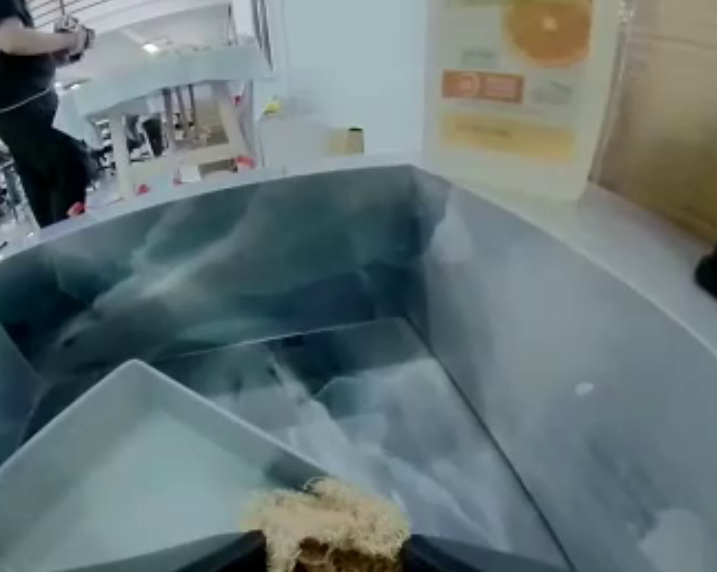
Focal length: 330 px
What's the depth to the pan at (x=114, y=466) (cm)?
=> Looks like 15.6 centimeters.
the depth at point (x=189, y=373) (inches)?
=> I'd say 9.5 inches.
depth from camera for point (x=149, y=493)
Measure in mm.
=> Its depth is about 145 millimeters.
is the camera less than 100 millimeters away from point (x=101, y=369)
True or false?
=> False
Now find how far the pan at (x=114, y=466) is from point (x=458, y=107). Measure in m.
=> Straight line: 0.289 meters.
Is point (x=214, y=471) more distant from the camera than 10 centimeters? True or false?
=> True
